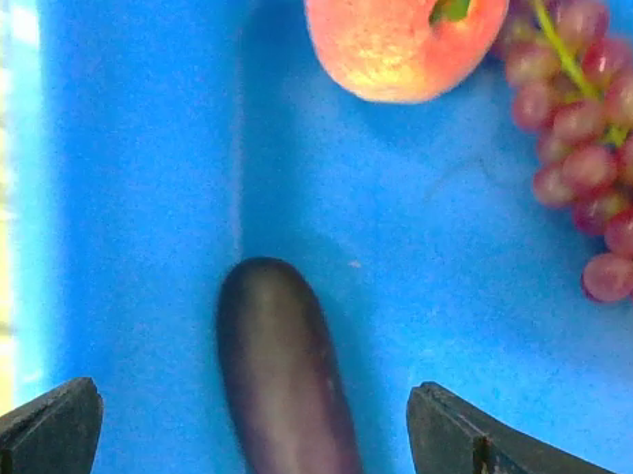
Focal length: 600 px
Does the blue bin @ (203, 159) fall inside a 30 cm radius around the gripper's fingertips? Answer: Yes
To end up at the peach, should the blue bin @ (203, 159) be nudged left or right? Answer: Right
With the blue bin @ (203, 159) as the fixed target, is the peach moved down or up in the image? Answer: Down
